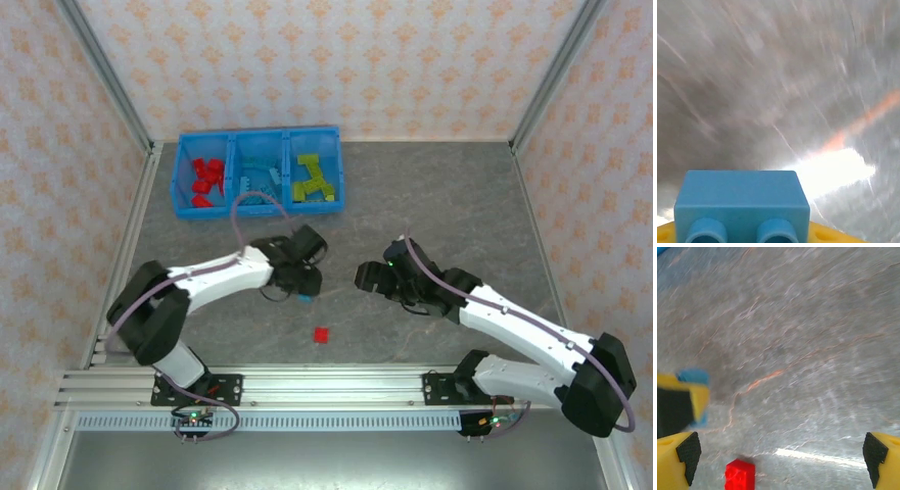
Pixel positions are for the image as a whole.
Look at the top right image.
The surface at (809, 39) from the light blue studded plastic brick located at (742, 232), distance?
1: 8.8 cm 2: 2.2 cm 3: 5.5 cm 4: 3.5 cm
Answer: 1: 8.8 cm
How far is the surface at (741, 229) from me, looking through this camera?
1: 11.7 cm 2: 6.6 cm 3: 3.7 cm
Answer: 2: 6.6 cm
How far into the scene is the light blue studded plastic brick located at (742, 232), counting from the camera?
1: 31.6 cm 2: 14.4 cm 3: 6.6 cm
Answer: 3: 6.6 cm
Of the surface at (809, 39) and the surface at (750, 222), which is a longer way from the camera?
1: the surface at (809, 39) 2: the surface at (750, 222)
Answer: 1: the surface at (809, 39)
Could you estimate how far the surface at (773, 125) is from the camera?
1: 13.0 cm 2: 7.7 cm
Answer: 1: 13.0 cm
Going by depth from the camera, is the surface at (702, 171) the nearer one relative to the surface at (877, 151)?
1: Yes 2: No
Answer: 1: Yes
